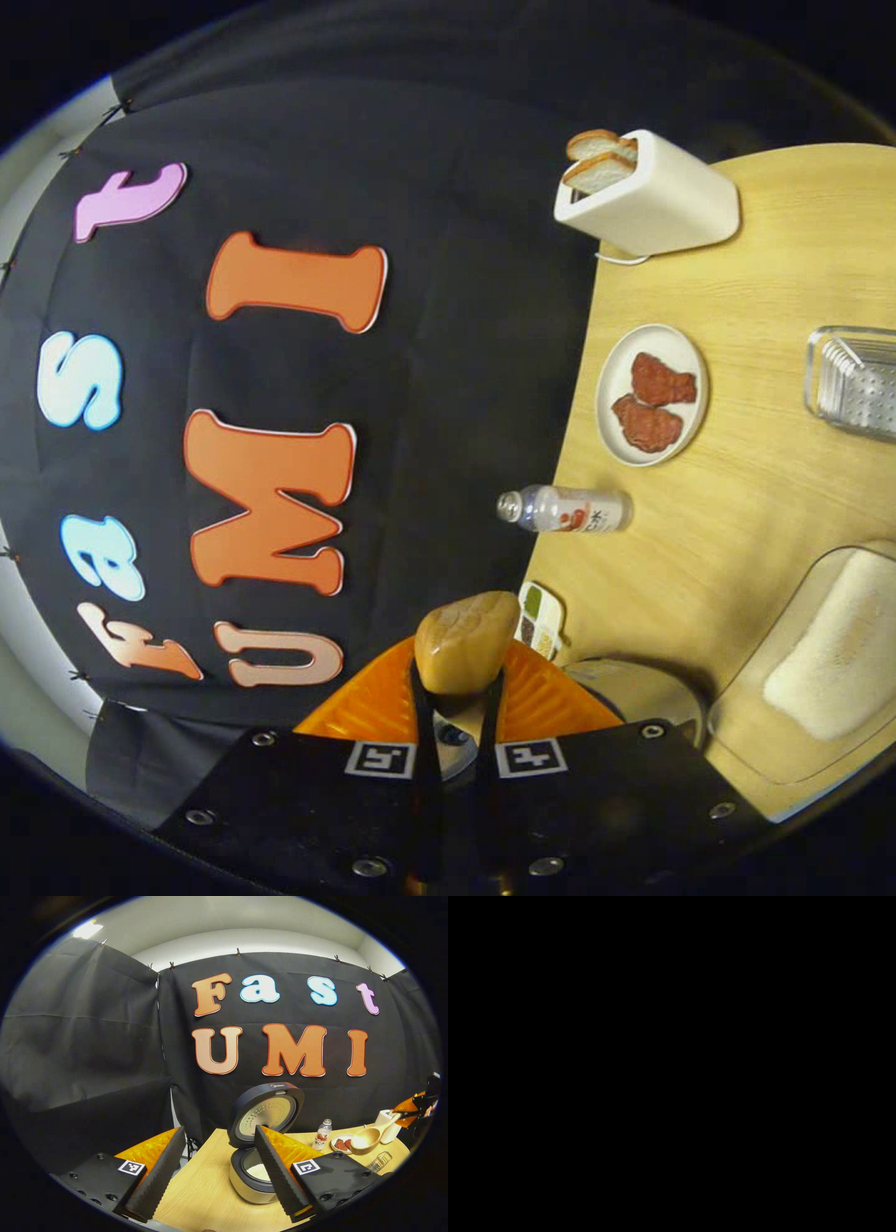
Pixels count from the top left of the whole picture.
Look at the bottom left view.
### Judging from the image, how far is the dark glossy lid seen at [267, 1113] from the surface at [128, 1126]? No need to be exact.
Straight-line distance, the dark glossy lid seen at [267, 1113] to the surface at [128, 1126]: 657 mm.

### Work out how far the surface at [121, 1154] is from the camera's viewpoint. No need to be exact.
From where the picture was taken, the surface at [121, 1154] is about 72 mm away.

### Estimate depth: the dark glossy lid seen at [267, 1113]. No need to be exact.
The dark glossy lid seen at [267, 1113] appears at a camera distance of 376 mm.

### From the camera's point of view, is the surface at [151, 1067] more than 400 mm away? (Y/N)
Y

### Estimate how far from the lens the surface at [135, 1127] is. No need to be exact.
The range from the camera to the surface at [135, 1127] is 616 mm.

